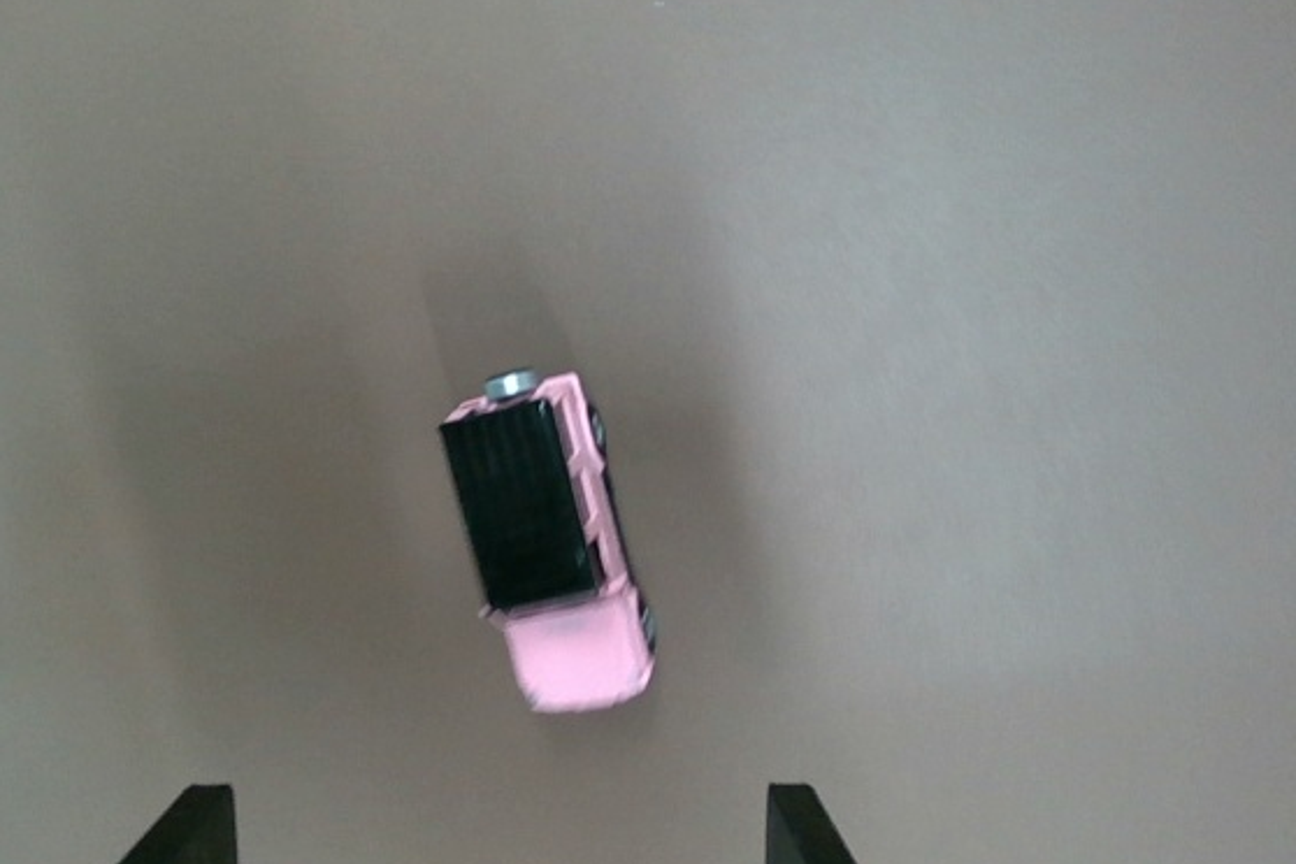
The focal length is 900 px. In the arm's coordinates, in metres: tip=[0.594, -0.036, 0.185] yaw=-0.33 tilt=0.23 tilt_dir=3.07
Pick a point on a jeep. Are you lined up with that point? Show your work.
Jeep: at (542, 544)
Going straight down, the gripper lands at: (620, 589)
Gap right in the image ≈ -0.021 m
Gap up in the image ≈ 0.018 m
Image right, in the arm's axes = (cos(yaw), sin(yaw)) = (cos(-0.33), sin(-0.33)) = (0.946, -0.324)
Image up, in the arm's axes = (-sin(yaw), cos(yaw)) = (0.324, 0.946)
Move = gap right × image right + gap up × image up = -0.021 × (0.946, -0.324) + 0.018 × (0.324, 0.946) = (-0.014, 0.024) m
New position = tip + move = (0.594, -0.036) + (-0.014, 0.024) = (0.580, -0.012) m
Distance to move = √((-0.014)² + 0.024²) = 0.028 m
Lined up (within 0.02 m)? 0.028 ≥ 0.02, so no
